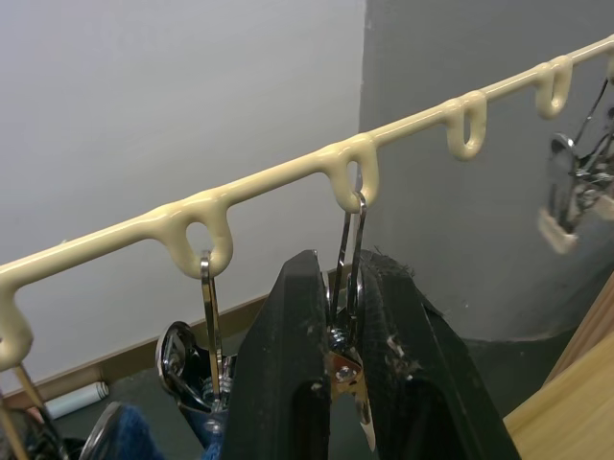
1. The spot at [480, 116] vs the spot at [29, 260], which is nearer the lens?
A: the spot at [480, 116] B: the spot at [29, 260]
B
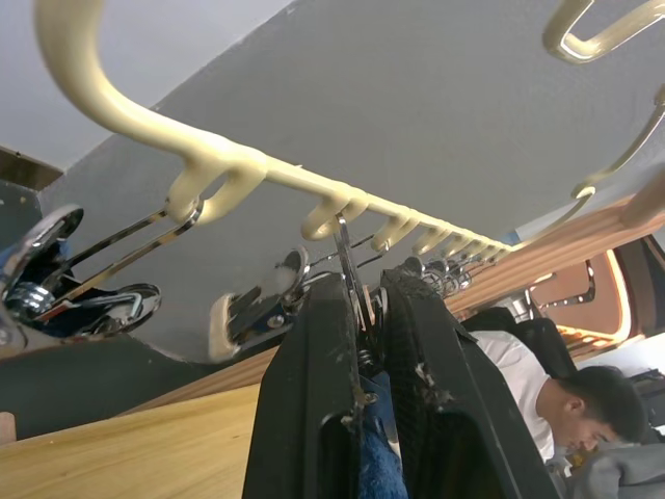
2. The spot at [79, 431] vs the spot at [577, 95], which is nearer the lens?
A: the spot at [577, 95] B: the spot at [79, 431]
B
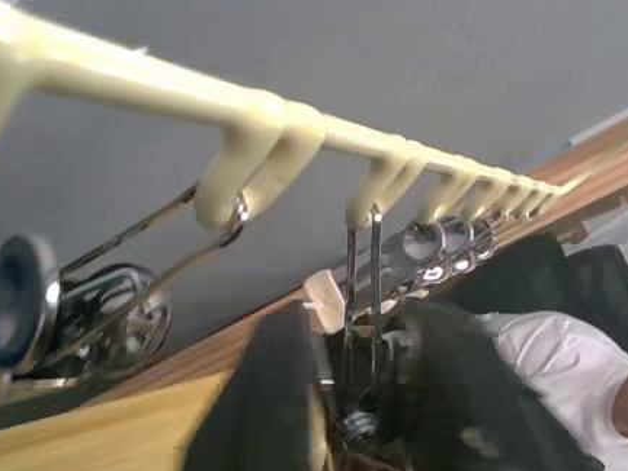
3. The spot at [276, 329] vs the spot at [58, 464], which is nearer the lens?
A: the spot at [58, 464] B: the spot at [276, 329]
B
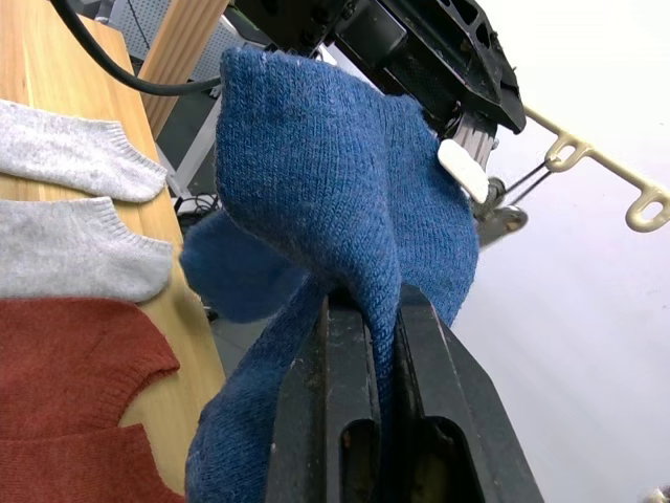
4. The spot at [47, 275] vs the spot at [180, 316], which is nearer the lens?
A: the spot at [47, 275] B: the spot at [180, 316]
A
